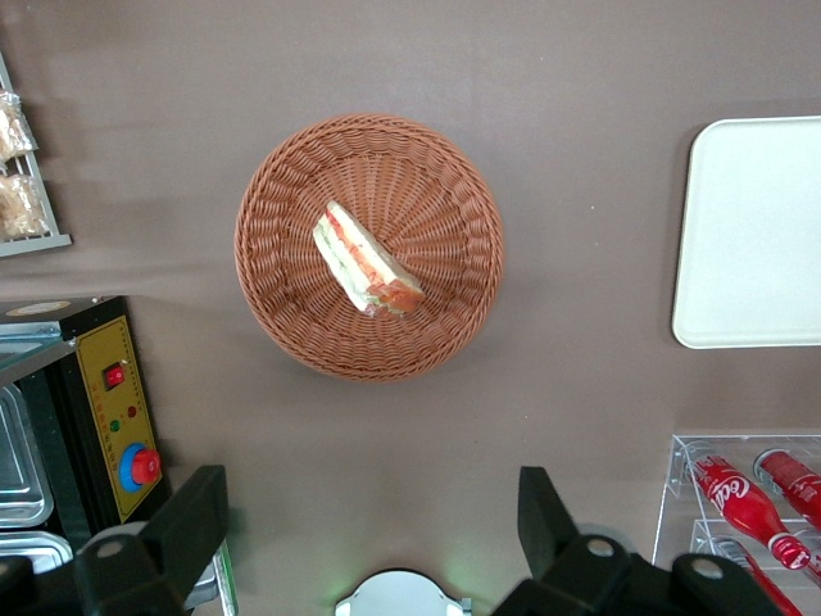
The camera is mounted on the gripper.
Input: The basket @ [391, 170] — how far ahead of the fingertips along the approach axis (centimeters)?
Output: 42.5 centimetres.
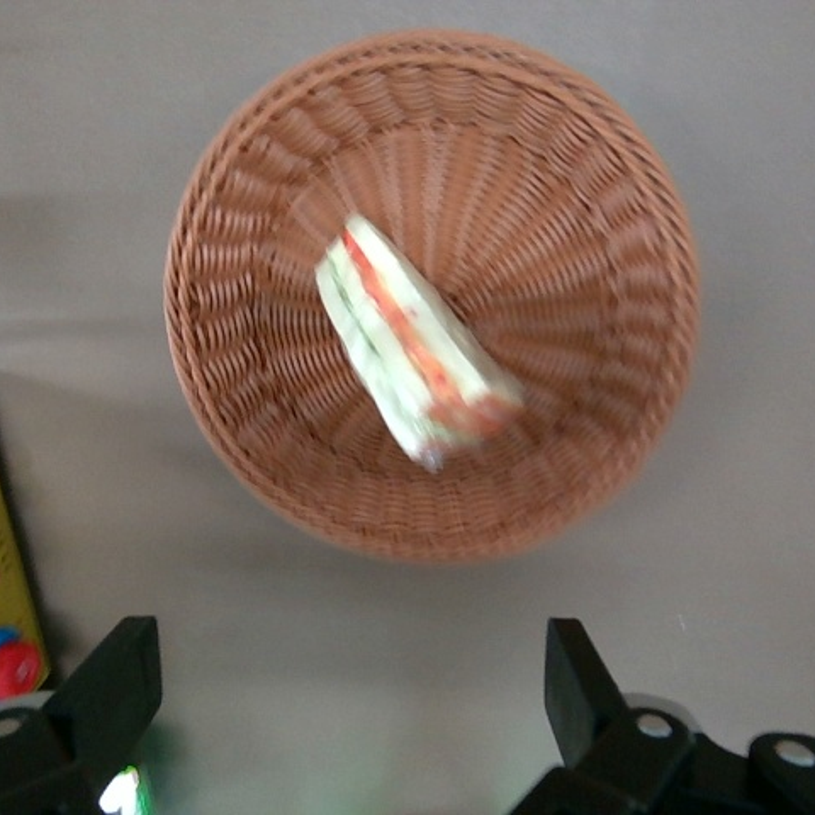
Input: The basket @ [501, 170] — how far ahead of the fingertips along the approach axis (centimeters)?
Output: 23.5 centimetres.
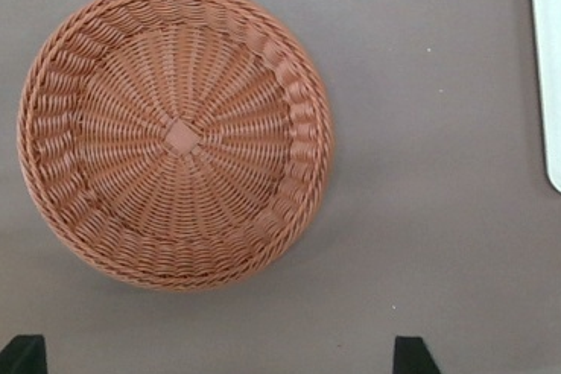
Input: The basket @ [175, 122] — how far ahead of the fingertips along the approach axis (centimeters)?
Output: 43.2 centimetres.
